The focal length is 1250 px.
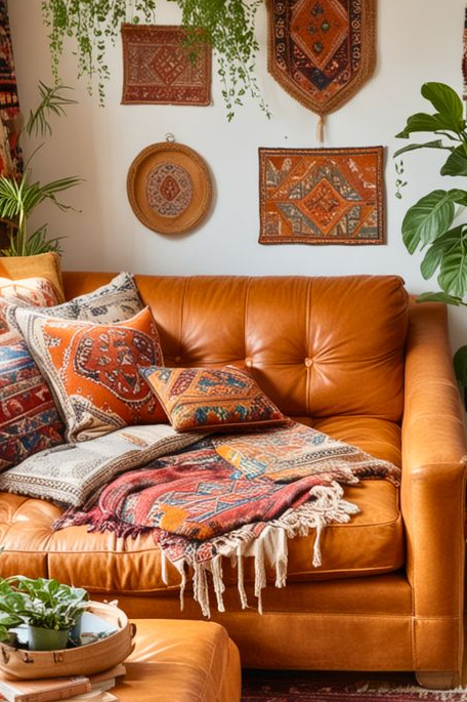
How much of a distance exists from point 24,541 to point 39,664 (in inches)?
35.7

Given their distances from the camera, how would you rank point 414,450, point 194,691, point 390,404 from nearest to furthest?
1. point 194,691
2. point 414,450
3. point 390,404

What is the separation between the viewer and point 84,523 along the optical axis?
314 centimetres

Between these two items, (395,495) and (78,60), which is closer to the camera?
(395,495)

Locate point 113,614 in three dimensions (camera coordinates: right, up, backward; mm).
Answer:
(-231, -505, -2376)

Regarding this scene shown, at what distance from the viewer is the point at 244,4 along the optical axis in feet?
13.8

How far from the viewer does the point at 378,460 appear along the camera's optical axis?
335 centimetres

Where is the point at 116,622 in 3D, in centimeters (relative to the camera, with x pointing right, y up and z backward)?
(-22, -51, -233)

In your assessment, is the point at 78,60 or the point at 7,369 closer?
the point at 7,369

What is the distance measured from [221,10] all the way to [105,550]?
1912 millimetres

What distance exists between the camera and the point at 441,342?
3.88m

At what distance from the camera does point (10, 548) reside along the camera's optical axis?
9.98ft

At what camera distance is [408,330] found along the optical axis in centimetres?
401

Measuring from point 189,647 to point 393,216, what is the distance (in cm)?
212

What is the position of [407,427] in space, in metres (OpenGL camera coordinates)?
(0.47, -0.21, -3.35)

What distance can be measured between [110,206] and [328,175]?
78cm

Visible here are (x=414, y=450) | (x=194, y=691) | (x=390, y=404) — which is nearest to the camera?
(x=194, y=691)

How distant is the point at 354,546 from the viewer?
3024mm

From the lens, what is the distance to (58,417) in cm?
356

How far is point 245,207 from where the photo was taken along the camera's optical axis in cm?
432

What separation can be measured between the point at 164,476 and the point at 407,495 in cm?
65

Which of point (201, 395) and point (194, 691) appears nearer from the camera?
point (194, 691)

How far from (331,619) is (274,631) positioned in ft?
0.47
